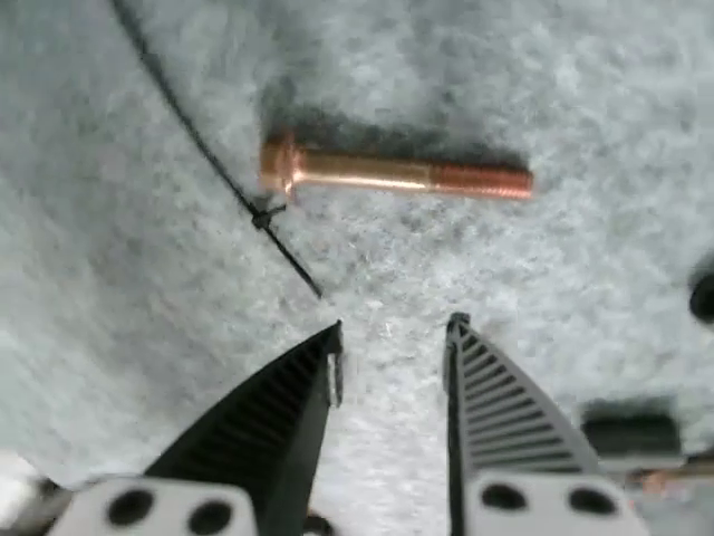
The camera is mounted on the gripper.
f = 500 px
Prompt: What's the distance between point (281, 314) and point (167, 354) (cm)? Just the number.
Response: 5.6

Prompt: Tell me the distance between point (233, 25) and point (493, 236). I need it in cm. Just the number.
Response: 9.2

Prompt: Depth reading at point (167, 354) (cm)? Just the number.
Response: 20.4

Prompt: Where along the depth axis is point (656, 395), counting from the camera (cm)? Just the number.
Response: 18.3

